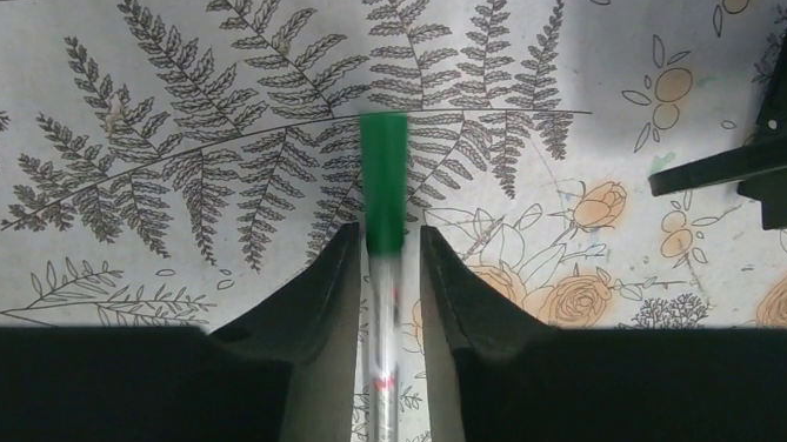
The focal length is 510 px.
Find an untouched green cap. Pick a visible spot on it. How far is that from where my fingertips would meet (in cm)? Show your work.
Where the fingertips would meet: at (392, 235), depth ≈ 14.9 cm
Untouched green cap: at (381, 125), depth ≈ 13.5 cm
Ahead = object depth - fingertip depth = 13.5 - 14.9 = -1.4 cm
Right of the fingertips ≈ -0.3 cm
Down from the fingertips ≈ -3.1 cm
Straight-line distance = sqrt(ahead^2 + right^2 + down^2) = sqrt((-1.4)^2 + (-0.3)^2 + (-3.1)^2) = 3.4 cm
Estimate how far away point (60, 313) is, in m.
0.142
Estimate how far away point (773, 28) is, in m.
0.154
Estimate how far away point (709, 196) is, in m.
0.175
